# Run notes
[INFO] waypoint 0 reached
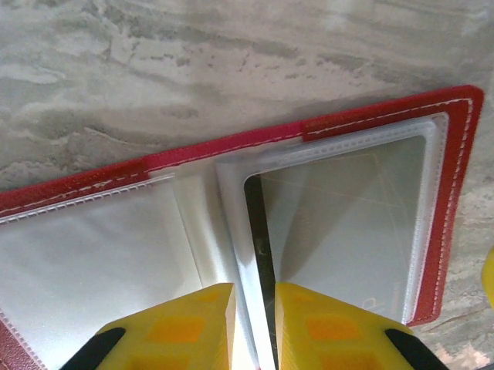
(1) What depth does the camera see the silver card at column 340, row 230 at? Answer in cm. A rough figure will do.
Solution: 10 cm
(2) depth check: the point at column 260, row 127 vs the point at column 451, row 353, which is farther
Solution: The point at column 451, row 353
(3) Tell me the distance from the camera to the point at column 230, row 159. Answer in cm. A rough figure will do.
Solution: 8 cm
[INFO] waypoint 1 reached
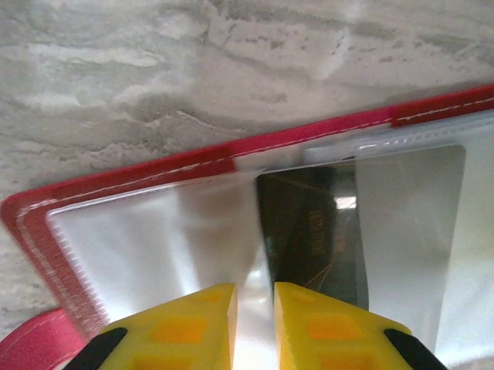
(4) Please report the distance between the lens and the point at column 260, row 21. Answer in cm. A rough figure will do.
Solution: 7 cm
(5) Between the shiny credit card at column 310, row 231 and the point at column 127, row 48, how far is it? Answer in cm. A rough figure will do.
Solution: 7 cm
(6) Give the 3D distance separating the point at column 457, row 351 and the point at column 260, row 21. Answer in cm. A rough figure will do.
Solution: 14 cm
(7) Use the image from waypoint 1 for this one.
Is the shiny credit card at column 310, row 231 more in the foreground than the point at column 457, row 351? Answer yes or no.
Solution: Yes
